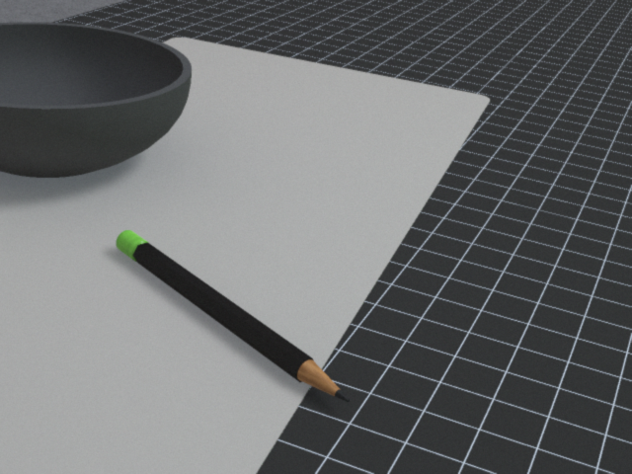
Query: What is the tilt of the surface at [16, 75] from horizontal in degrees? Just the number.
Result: 52
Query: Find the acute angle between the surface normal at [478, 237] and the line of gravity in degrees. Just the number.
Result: 0
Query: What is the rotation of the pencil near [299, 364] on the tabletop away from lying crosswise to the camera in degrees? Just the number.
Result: 48
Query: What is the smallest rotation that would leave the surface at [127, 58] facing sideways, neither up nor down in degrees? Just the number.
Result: 13
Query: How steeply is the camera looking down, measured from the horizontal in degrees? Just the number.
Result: 26
